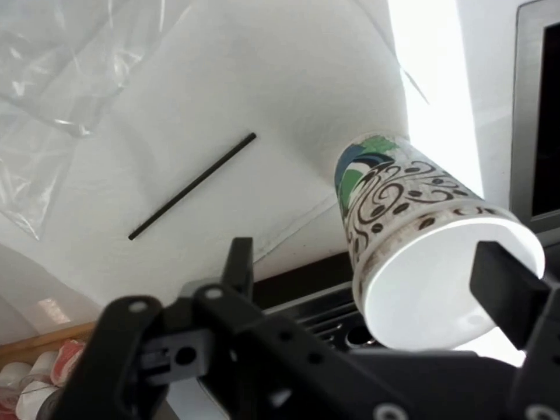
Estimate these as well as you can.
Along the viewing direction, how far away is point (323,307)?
32.5 centimetres, roughly.
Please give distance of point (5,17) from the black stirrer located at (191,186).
Best guess: 13.9 centimetres.
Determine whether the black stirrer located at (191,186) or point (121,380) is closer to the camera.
Point (121,380) is in front.
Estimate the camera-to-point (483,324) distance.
It's 19.7 centimetres away.
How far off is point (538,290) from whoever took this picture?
Maybe 12.4 centimetres.
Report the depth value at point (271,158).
About 29.3 centimetres from the camera.
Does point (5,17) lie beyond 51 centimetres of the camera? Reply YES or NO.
NO
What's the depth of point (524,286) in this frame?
It's about 12.7 centimetres away.
